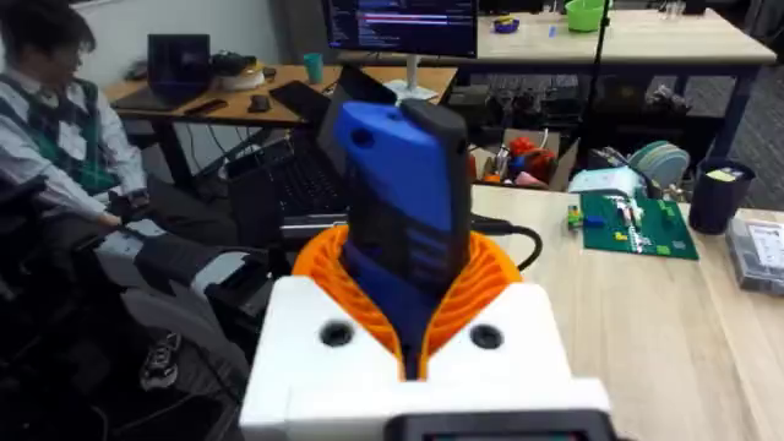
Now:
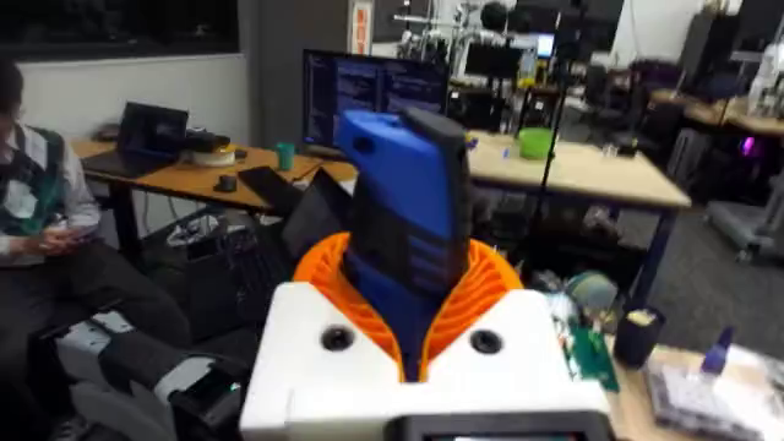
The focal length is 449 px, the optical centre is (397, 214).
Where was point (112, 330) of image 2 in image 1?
[144, 235]
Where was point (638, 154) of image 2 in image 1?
[708, 12]
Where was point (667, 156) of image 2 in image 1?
[743, 8]
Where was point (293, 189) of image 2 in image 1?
[324, 99]
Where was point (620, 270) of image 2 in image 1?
[689, 144]
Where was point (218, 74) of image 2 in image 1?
out of view
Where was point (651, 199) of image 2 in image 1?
[726, 57]
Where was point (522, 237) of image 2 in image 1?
[576, 124]
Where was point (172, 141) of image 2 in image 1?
[199, 69]
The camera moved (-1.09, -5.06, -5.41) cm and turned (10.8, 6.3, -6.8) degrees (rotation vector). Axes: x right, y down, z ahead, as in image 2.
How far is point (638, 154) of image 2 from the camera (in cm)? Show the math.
In image 1: (708, 12)
Lens distortion: small
With the camera's turn undone = (708, 12) rotated by (-10.8, -6.3, 6.8) degrees = (640, 146)
Disparity in y = 146 − 154 = -8 px, too small to triangulate
Depth by eye ≈ 273.9 cm
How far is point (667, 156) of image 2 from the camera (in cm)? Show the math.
In image 1: (743, 8)
Lens distortion: small
With the camera's turn undone = (743, 8) rotated by (-10.8, -6.3, 6.8) degrees = (669, 147)
Disparity in y = 147 − 156 = -9 px, too small to triangulate
Depth by eye ≈ 473.0 cm
